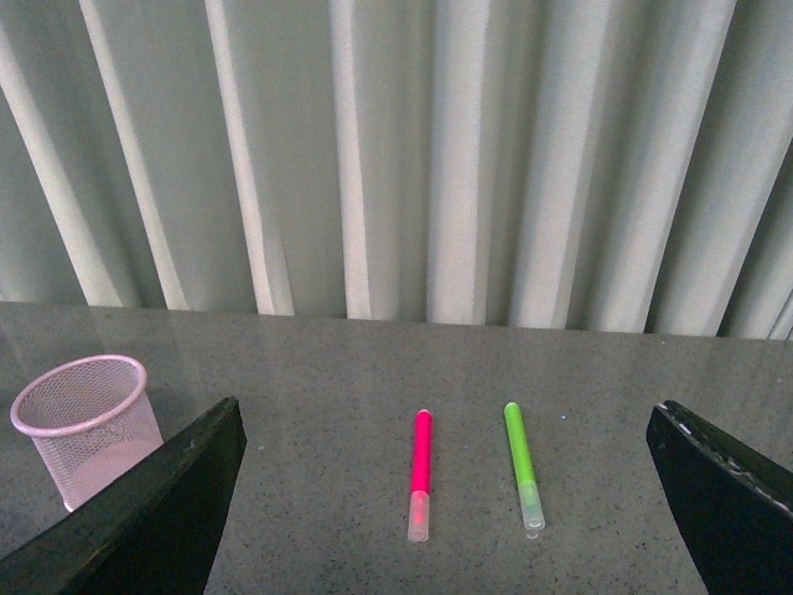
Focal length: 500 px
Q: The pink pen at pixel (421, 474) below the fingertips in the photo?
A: Yes.
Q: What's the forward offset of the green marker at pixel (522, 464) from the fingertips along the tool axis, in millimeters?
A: About 224 mm.
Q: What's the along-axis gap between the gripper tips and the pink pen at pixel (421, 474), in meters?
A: 0.214 m more.
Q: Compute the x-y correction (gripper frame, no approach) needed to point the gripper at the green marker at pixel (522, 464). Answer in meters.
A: You'd move 0.100 m to the right and 0.264 m down.
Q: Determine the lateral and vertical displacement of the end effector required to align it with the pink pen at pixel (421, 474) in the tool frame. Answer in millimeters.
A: In the tool frame, pointing the fingers straight at the pink pen at pixel (421, 474) calls for a shift of 12 mm to the right and 265 mm down.
